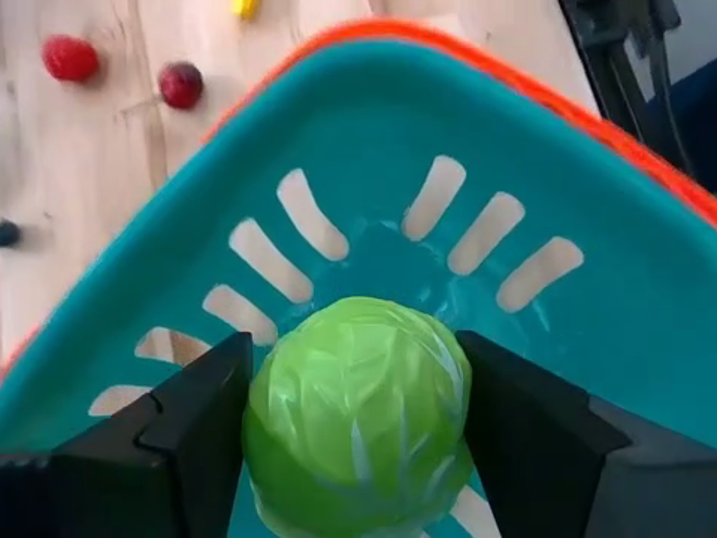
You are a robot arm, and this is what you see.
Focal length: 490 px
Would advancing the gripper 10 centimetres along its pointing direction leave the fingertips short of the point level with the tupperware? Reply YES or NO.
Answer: NO
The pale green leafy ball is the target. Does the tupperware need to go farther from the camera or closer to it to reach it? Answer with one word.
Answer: closer
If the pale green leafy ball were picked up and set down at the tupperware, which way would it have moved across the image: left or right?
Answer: right
